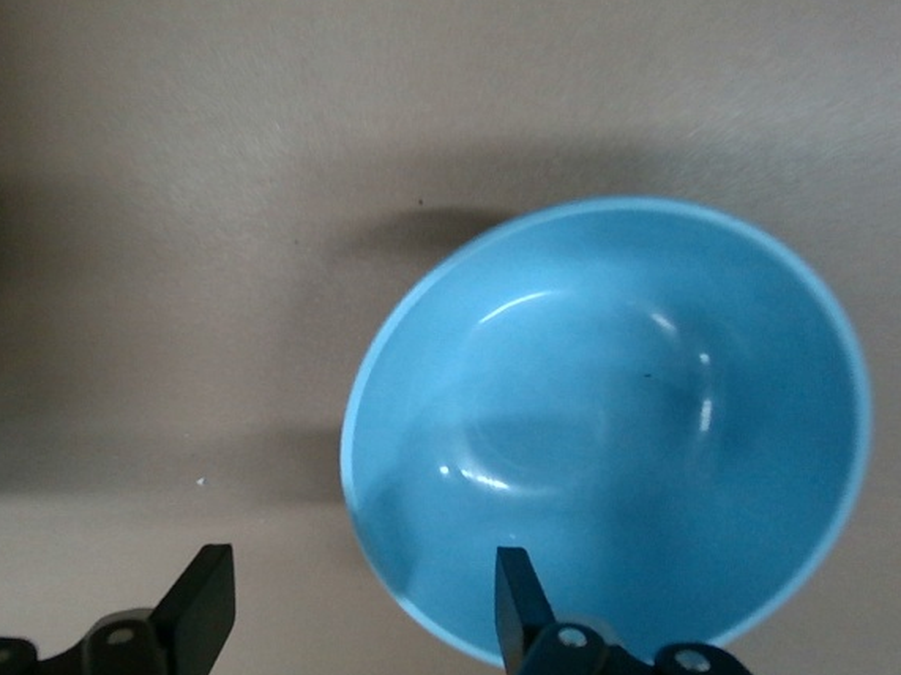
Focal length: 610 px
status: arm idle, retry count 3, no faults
Ignoring left-right and up-down, how far ahead of the fingers along the approach axis is the blue bowl at (601, 436)? Use metres. No need to be exact. Tell me briefly.

About 0.04 m.

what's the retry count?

3 retries

how to center the jaws on the blue bowl at (601, 436)? left or right, up or down, how much
Use metres. No need to be exact. Tell me briefly.

About 0.08 m to the right and 0.04 m up.

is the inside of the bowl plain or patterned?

It's plain and glossy, with a few bright light reflections.

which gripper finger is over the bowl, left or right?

the right one

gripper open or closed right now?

It's open, with a wide gap between the two fingers.

